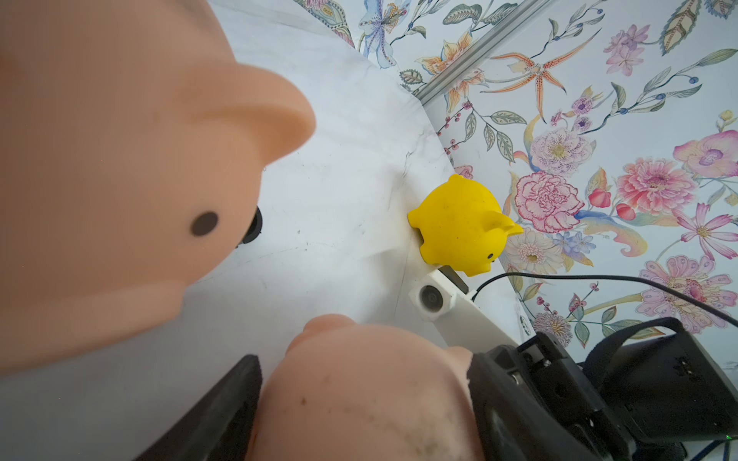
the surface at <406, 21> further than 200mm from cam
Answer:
yes
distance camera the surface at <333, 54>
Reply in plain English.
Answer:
About 396mm.
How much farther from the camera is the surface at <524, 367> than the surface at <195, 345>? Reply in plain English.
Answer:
Roughly 42mm farther from the camera.
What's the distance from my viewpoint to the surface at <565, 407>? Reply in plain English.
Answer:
Roughly 145mm.
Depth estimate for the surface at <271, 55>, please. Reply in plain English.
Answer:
I'd estimate 267mm.
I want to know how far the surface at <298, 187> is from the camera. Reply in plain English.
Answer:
That's 215mm.
